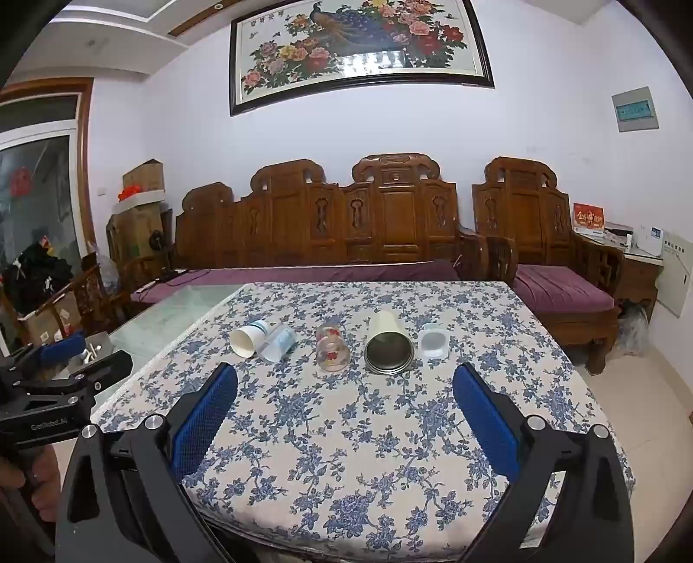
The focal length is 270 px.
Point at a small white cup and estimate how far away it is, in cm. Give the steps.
Position in the image: (246, 339)
Endpoints: (238, 328), (260, 344)
Size in the image = √((260 − 238)² + (344 − 328)²) = 27 px
Real size ≈ 5.8 cm
Distance from the camera = focal length × real size ÷ size in the image = 270 × 5.8 ÷ 27 = 58.0 cm
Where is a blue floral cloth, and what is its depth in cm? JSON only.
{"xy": [352, 464], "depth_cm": 30.4}
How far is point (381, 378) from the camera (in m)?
0.468
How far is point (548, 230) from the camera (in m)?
1.264
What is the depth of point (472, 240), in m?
1.022
